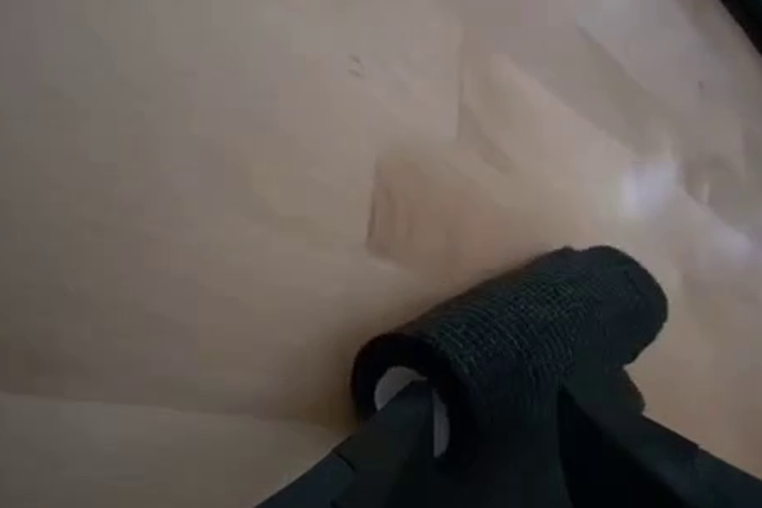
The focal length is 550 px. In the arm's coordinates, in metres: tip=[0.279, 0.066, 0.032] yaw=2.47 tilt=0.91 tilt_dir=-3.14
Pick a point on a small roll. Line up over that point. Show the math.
Small roll: pixel (529, 320)
Where the gripper would land: (465, 402)
Error right in the image ≈ 0.027 m
Error up in the image ≈ 0.020 m
Image right, in the arm's axes = (cos(yaw), sin(yaw)) = (cos(2.47), sin(2.47)) = (-0.783, 0.622)
Image up, in the arm's axes = (-sin(yaw), cos(yaw)) = (-0.622, -0.783)
Move = error right × image right + error up × image up = 0.027 × (-0.783, 0.622) + 0.020 × (-0.622, -0.783) = (-0.034, 0.001) m
Goal = tip + move = (0.279, 0.066) + (-0.034, 0.001) = (0.245, 0.067) m
Length of the move = √((-0.034)² + 0.001²) = 0.034 m
Lined up already (within 0.02 m)? 0.034 ≥ 0.02, so no
